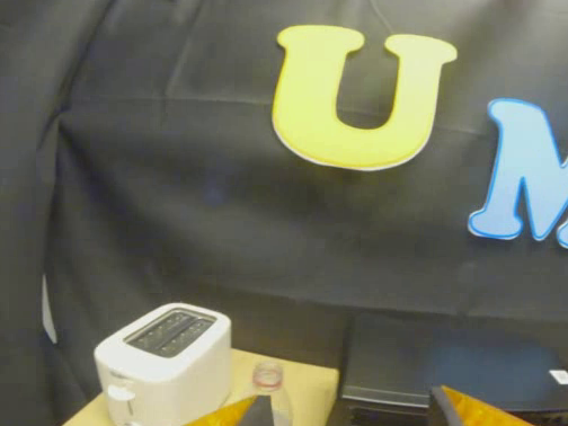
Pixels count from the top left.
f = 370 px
Query: How far are the white toaster @ column 163, row 367 and the oven @ column 450, row 364 from each other? Answer in a sentence.
Result: The distance separating the white toaster @ column 163, row 367 and the oven @ column 450, row 364 is roughly 37.2 cm.
Query: Estimate the camera's range to the white toaster @ column 163, row 367. Answer in a sentence.
Result: The camera sees the white toaster @ column 163, row 367 at a depth of 39.4 cm.
Query: Range to the oven @ column 450, row 364? Answer in a sentence.
Result: The camera depth at the oven @ column 450, row 364 is 40.0 cm.
Query: From where the camera stands, is the surface at column 209, row 324 or the surface at column 352, row 60 closer? Answer in a sentence.
Result: Weighing the surface at column 209, row 324 against the surface at column 352, row 60 for camera distance, the nearer is the surface at column 209, row 324.
Query: The surface at column 309, row 416 and the surface at column 470, row 230: which is further from the camera? Answer in a sentence.
Result: In this photo, of the surface at column 309, row 416 and the surface at column 470, row 230, the more distant one is the surface at column 470, row 230.
